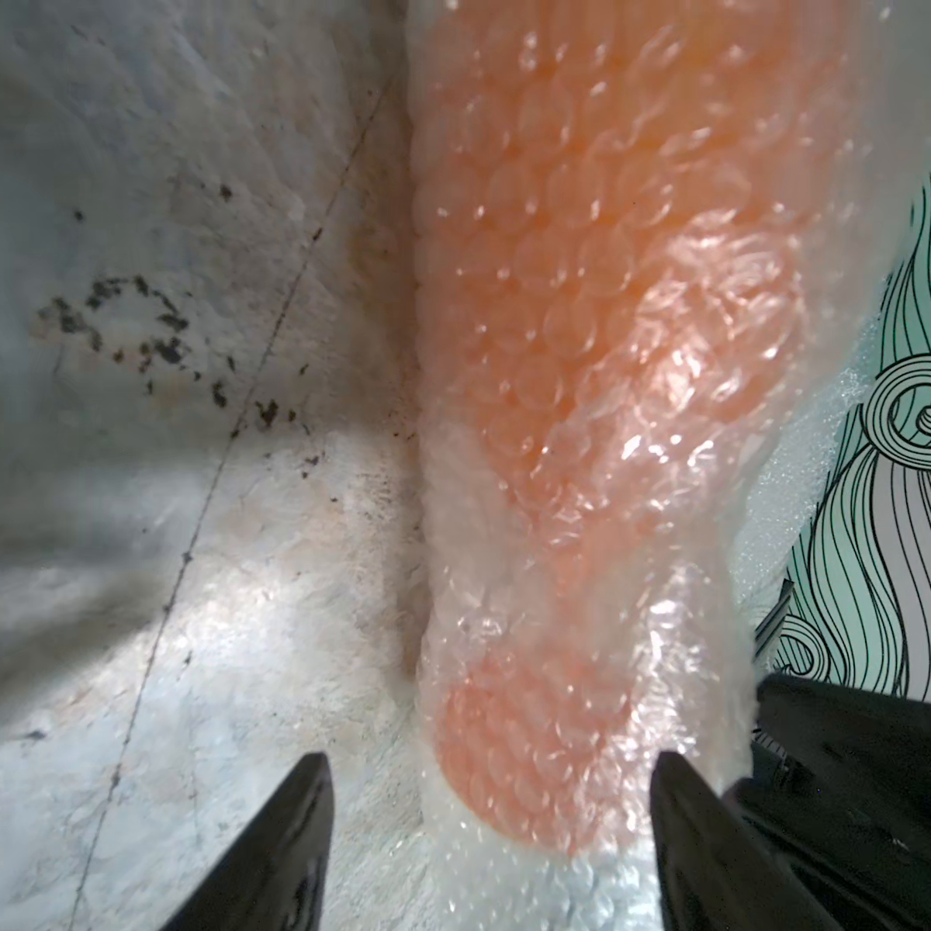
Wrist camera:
<question>From the fingertips, how far forward (along the gripper axis) is the bubble wrap tube?</question>
<answer>Approx. 3.4 centimeters.</answer>
<question>wrist view, fingers at the bubble wrap tube, up or down?</question>
<answer>Up.</answer>
<question>Give the lateral move that would center the gripper on the bubble wrap tube.</question>
<answer>Right 2.9 centimeters.</answer>
